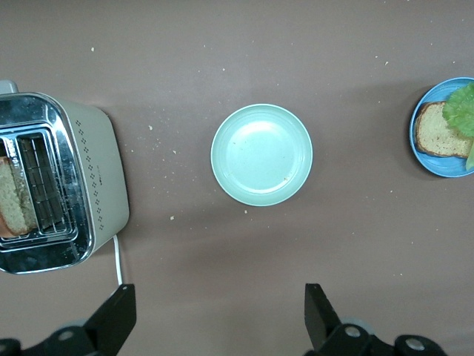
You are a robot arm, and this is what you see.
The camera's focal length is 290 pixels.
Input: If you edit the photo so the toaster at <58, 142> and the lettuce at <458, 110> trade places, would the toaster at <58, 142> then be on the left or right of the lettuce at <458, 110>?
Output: right
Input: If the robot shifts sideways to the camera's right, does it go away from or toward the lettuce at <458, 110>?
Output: toward
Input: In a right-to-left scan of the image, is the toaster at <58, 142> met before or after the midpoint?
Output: after
